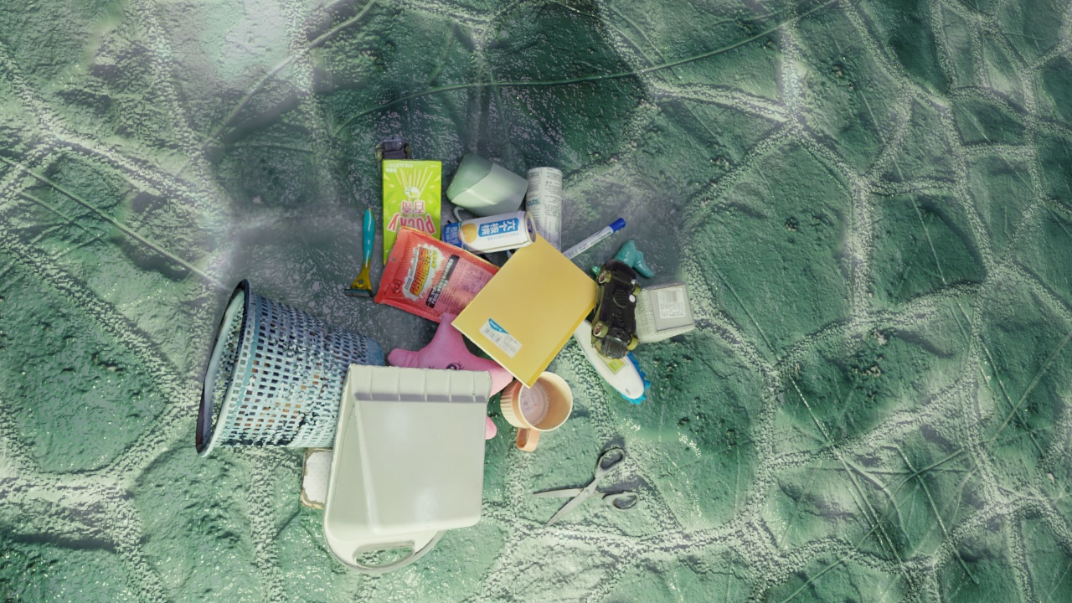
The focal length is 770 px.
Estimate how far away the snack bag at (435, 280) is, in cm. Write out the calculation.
Edges: (397, 233), (497, 271)
Actual size across the line of sight ≈ 15.9 cm
Size in the image = √((497 − 397)² + (271 − 233)²) = 107 px
Depth = focal length × actual size ÷ size in the image = 770 × 15.9 ÷ 107 = 114.4 cm
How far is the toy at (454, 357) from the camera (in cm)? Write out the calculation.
Edges: (390, 351), (496, 432)
Actual size across the line of sight ≈ 19.5 cm
Size in the image = √((496 − 390)² + (432 − 351)²) = 133 px
Depth = focal length × actual size ÷ size in the image = 770 × 19.5 ÷ 133 = 112.9 cm
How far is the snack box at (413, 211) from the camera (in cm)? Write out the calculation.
Edges: (386, 158), (386, 262)
Actual size across the line of sight ≈ 15.3 cm
Size in the image = 262 − 158 = 104 px
Depth = focal length × actual size ÷ size in the image = 770 × 15.3 ÷ 104 = 113.3 cm
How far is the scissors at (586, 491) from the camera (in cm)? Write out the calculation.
Edges: (543, 526), (639, 496)
Actual size across the line of sight ≈ 15.5 cm
Size in the image = √((639 − 543)² + (526 − 496)²) = 101 px
Depth = focal length × actual size ÷ size in the image = 770 × 15.5 ÷ 101 = 118.2 cm
